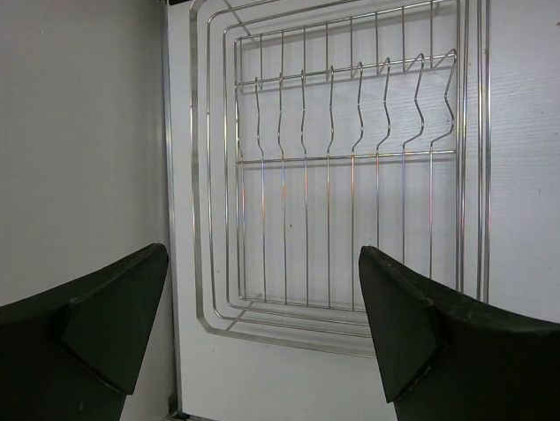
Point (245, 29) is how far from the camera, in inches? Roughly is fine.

Approx. 20 inches.

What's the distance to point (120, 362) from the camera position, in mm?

Approx. 107 millimetres.

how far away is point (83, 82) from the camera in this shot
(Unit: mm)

Approx. 442 millimetres.

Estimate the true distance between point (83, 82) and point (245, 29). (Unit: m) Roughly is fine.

Approx. 0.23 metres.

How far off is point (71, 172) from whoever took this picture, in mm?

Approx. 427 millimetres.

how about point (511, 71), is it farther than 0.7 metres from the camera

Nope.

